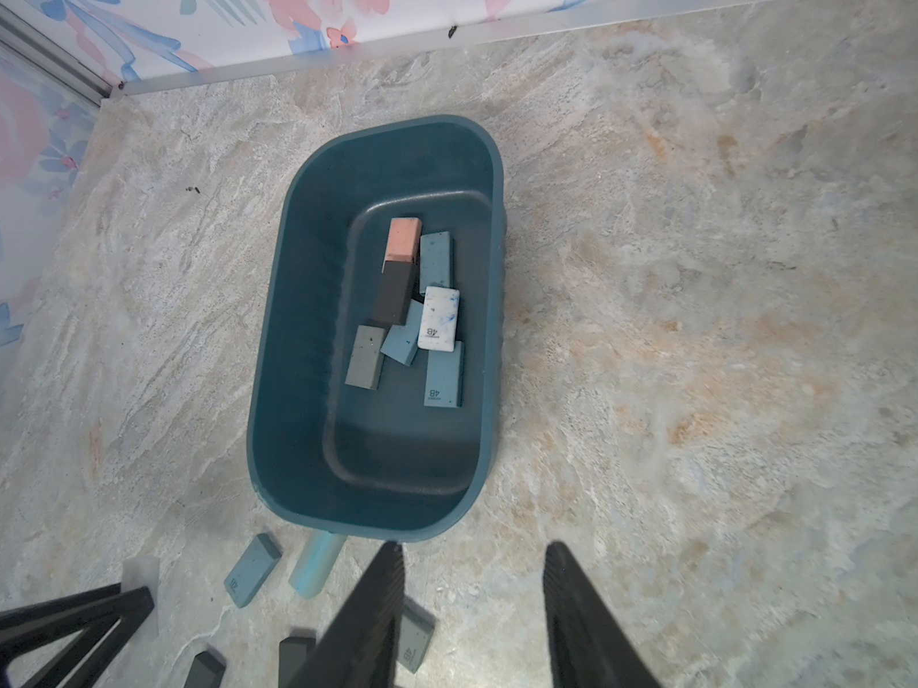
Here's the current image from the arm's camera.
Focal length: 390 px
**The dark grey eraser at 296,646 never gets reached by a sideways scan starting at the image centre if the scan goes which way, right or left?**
right

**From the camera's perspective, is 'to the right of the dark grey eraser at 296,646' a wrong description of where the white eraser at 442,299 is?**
no

